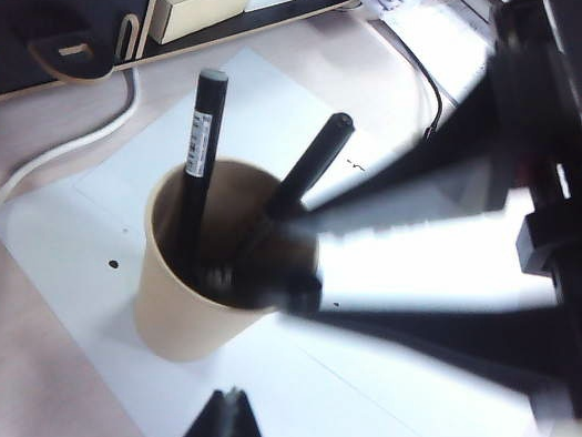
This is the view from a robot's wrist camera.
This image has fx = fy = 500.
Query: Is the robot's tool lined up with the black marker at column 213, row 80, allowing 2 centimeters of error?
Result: no
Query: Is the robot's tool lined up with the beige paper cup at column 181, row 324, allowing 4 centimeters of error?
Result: no
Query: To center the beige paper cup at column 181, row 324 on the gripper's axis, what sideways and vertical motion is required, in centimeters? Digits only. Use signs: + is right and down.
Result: (-3.3, 6.5)
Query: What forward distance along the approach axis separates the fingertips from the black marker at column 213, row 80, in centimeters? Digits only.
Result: 12.8
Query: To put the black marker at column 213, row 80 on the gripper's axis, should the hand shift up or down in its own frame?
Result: up
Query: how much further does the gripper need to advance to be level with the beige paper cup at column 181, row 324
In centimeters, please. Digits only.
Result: 9.4
